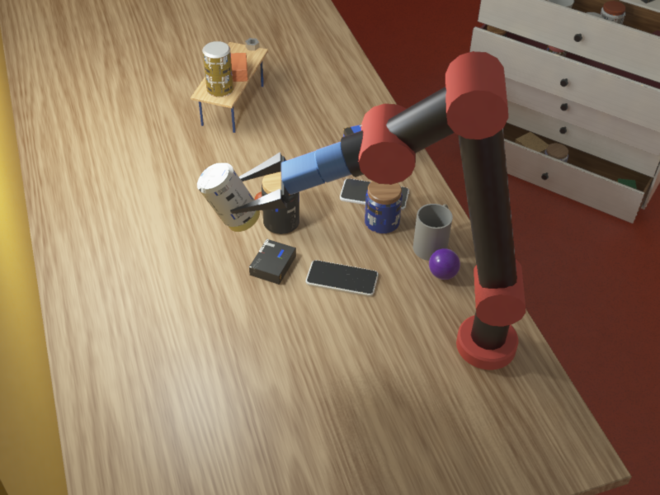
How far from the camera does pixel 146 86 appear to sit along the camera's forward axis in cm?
235.1

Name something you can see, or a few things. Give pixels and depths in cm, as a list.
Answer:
- box (272, 261): 188.0 cm
- ball (444, 264): 184.4 cm

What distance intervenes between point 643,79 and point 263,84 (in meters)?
1.48

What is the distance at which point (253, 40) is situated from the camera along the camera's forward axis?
2.30 m

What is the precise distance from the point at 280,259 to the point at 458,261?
0.38 meters

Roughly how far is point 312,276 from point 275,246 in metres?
0.11

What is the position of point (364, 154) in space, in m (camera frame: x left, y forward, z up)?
(-0.055, 1.403, 0.148)

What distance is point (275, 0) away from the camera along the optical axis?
8.724ft

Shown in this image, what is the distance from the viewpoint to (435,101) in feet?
4.40

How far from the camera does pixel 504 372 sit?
67.95 inches

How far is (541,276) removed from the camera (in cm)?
312.7

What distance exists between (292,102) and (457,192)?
1.27 meters

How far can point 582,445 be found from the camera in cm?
161.6

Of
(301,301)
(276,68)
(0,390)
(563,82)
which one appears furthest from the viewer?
(563,82)

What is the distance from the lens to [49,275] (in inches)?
74.01

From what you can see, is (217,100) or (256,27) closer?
(217,100)

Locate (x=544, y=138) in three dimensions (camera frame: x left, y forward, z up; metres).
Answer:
(-0.871, 3.563, 0.443)

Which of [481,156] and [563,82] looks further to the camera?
[563,82]
